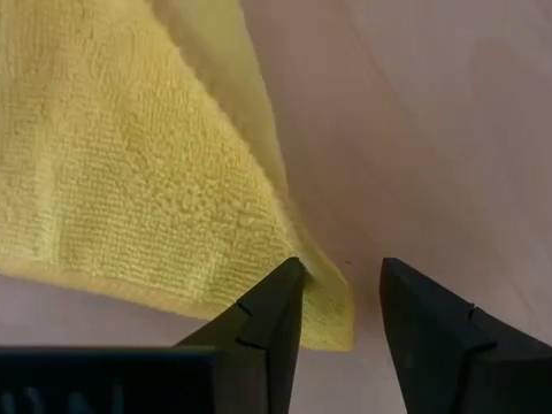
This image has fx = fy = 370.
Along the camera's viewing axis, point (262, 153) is 110 millimeters out.
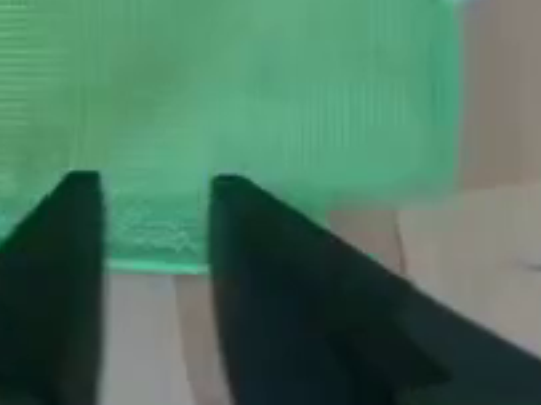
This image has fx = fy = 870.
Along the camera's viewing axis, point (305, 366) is 77 millimeters out.
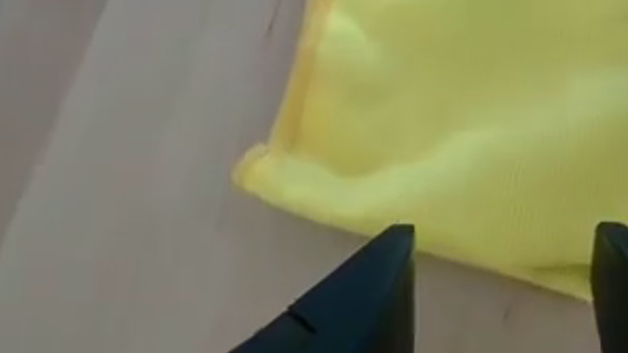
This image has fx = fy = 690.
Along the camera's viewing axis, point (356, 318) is 75 millimeters out.
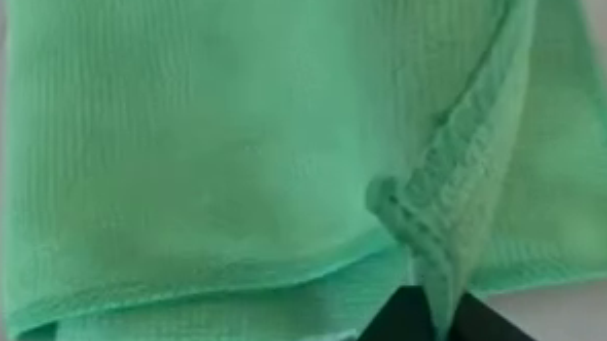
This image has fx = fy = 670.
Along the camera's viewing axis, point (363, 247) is 154 millimeters out.
